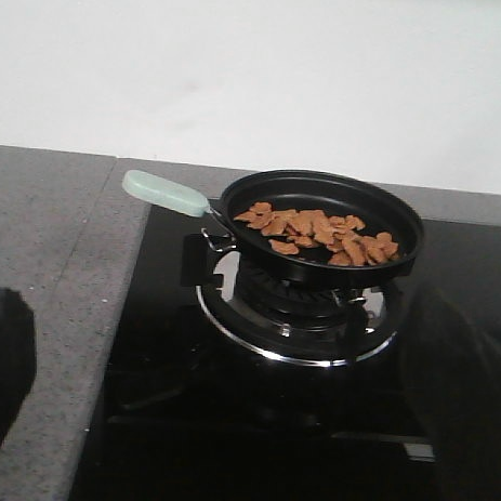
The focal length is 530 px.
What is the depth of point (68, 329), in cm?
41.0
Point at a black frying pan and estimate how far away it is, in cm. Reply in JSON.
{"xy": [288, 189], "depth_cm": 49.7}
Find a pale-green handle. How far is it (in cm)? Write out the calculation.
Position in the image: (148, 187)
Endpoints: (124, 179), (209, 208)
Size in pixels = √((209 − 124)² + (208 − 179)²) = 90 px
True size ≈ 6.4 cm
Depth = focal length × true size / size in pixels = 530 × 6.4 / 90 = 37.7 cm
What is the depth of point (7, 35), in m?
0.615
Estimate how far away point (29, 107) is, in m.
0.660
